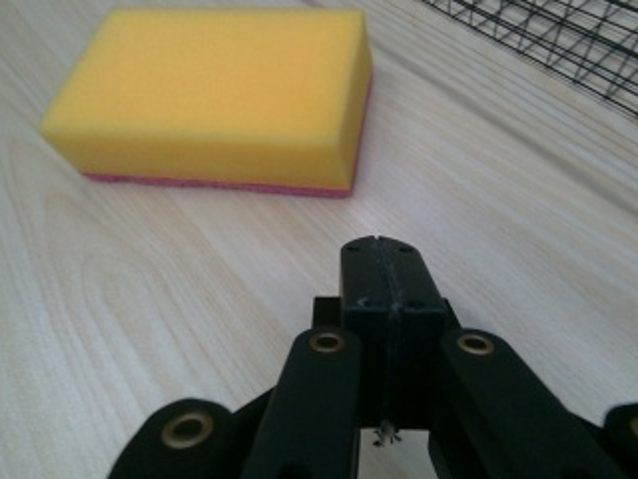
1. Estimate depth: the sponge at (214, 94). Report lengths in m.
It's roughly 0.151 metres from the lens.
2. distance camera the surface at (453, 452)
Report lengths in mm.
Maybe 65 millimetres.
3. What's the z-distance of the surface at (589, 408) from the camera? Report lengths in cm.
Close to 11.4 centimetres.
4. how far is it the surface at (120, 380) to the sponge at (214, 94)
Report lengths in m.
About 0.099 metres.
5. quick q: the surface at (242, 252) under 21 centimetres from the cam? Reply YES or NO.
YES.
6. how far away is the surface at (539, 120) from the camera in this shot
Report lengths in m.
Approximately 0.162 metres.
